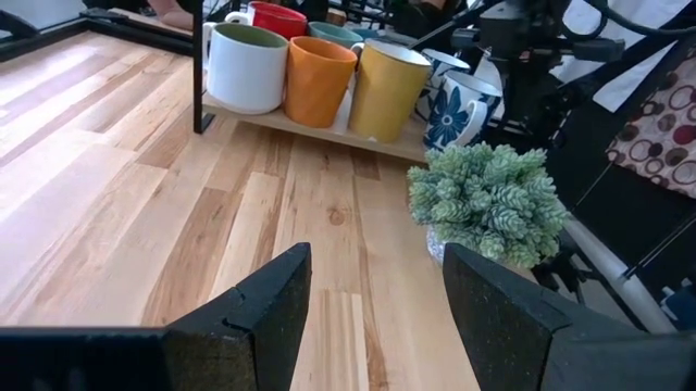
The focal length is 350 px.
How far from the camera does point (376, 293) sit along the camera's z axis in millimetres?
342

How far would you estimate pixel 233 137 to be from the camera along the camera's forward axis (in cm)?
49.8

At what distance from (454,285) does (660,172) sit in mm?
2554

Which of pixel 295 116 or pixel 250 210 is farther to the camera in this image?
pixel 295 116

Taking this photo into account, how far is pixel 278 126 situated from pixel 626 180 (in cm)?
244.7

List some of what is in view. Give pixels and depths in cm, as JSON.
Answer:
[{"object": "tray", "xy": [310, 127], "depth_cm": 48.7}]

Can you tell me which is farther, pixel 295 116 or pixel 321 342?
pixel 295 116

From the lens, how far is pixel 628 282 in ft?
6.739

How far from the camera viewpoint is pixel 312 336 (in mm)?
287

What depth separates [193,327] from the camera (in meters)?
0.060

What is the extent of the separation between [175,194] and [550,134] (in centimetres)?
81.7

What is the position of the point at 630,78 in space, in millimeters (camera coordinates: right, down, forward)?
(1701, -729, 2113)

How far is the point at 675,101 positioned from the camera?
1900 mm

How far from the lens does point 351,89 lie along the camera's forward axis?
1.713ft

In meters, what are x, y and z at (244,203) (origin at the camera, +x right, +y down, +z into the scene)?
(-0.119, 0.006, 0.394)

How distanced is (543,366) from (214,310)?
0.060 meters

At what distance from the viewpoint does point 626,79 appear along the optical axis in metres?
2.133

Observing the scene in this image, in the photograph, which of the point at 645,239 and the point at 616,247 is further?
the point at 616,247
